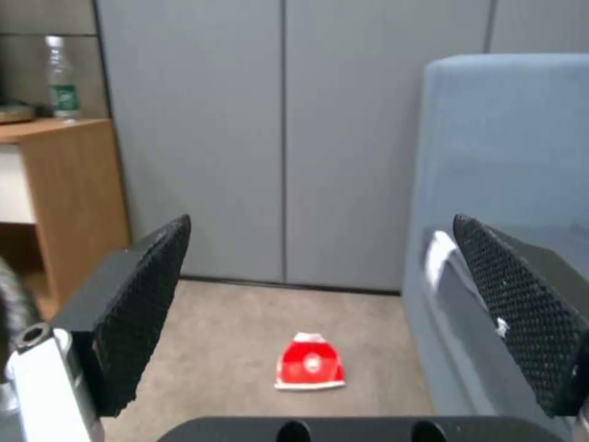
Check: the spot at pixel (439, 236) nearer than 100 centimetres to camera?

Yep

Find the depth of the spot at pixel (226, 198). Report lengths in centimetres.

104.8

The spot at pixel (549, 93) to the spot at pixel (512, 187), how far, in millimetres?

178

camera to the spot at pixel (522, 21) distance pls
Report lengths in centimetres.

80.8

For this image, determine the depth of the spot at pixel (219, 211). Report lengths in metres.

1.065

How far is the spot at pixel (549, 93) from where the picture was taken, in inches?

27.4

